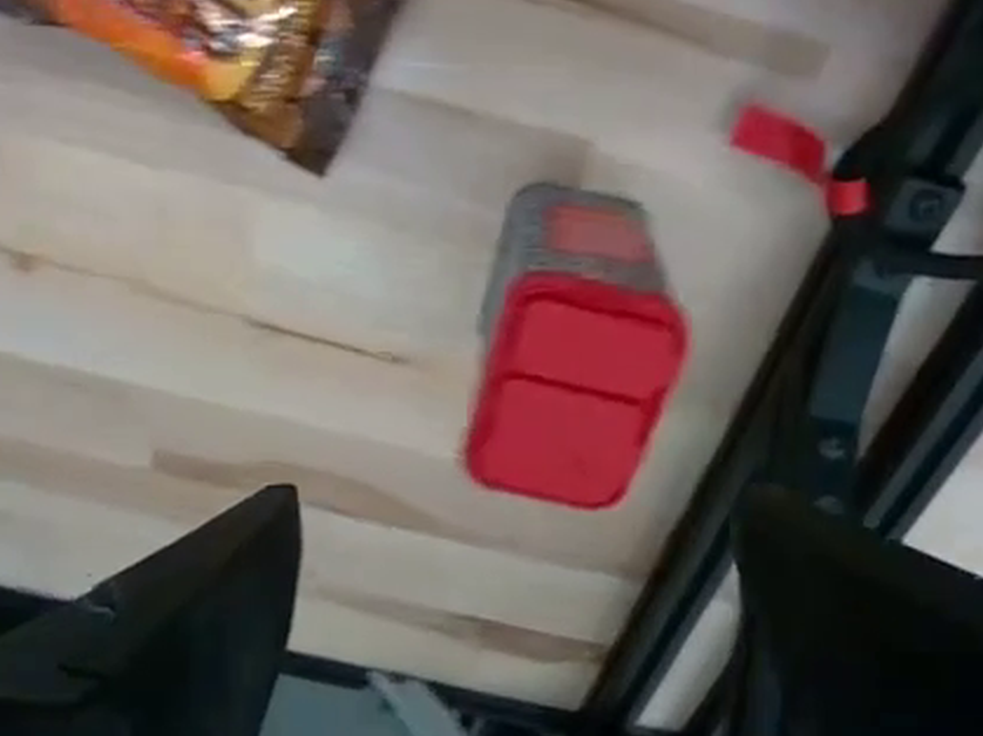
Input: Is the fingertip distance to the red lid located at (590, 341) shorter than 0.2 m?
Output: yes
